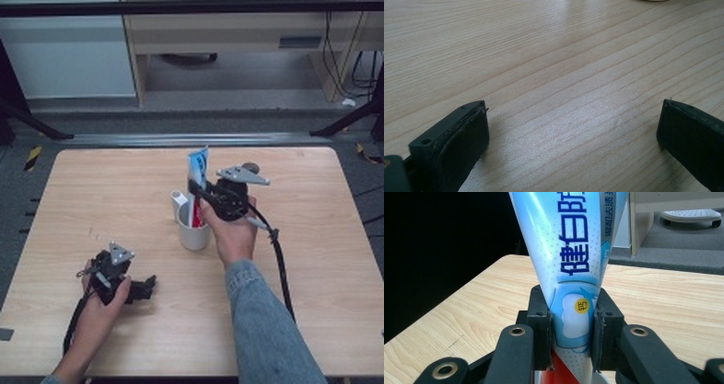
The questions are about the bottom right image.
Query: Determine whether the spot at pixel (450, 333) or the toothpaste tube @ (575, 311) is closer to the camera. Tell me briefly.
Result: Going with the toothpaste tube @ (575, 311).
Query: How far does the spot at pixel (649, 249) sit from the toothpaste tube @ (575, 311)? I need it in cm. Tell me briefly.
Result: About 155.8 cm, straight-line.
Query: Depth comparison between the spot at pixel (649, 249) and the spot at pixel (538, 211): which is farther? Tell me briefly.
Result: The spot at pixel (649, 249), by depth.
Query: In this picture, how far from the camera is the spot at pixel (474, 266)? I need it in cm. Tell me briefly.
Result: About 131.4 cm.
